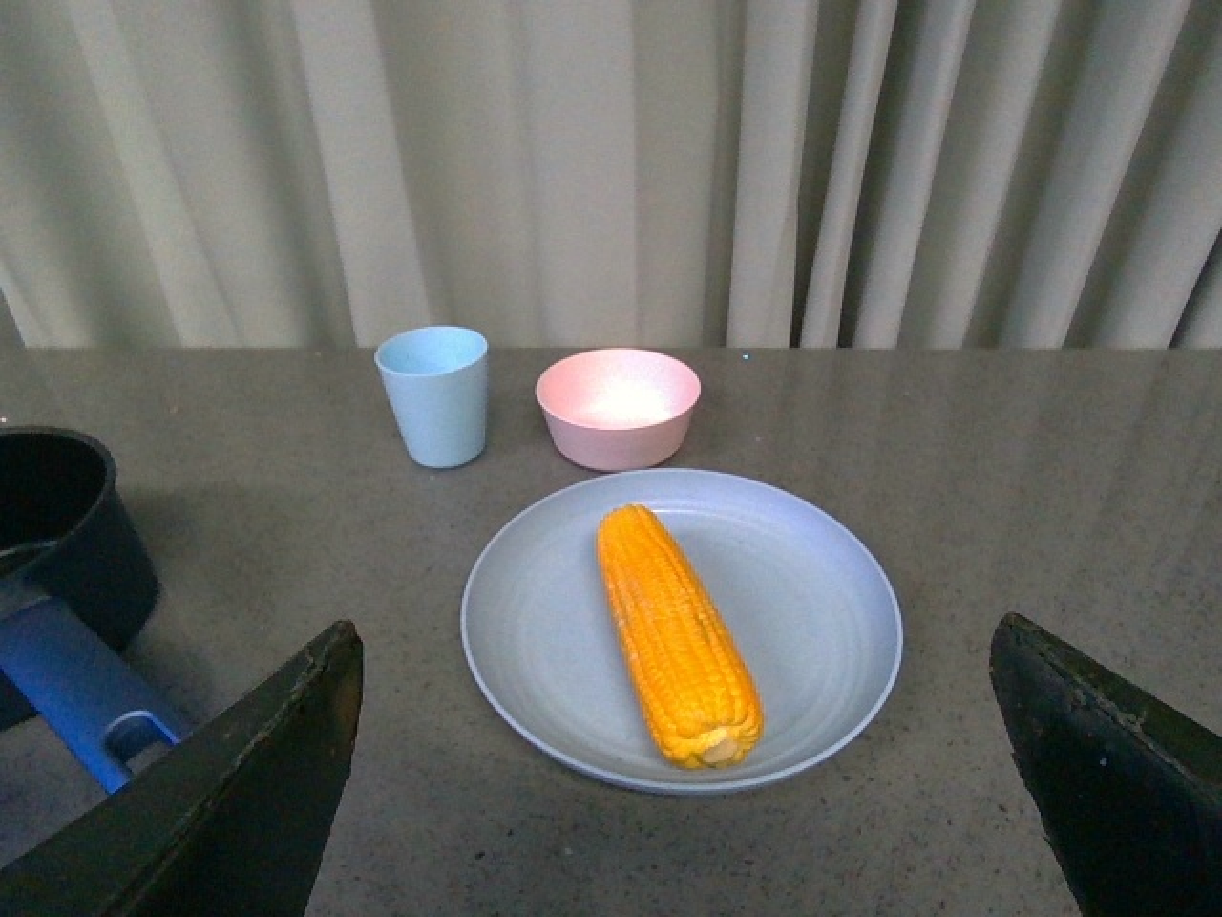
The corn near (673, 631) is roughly 4.9 cm across.
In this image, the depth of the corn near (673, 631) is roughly 35.9 cm.
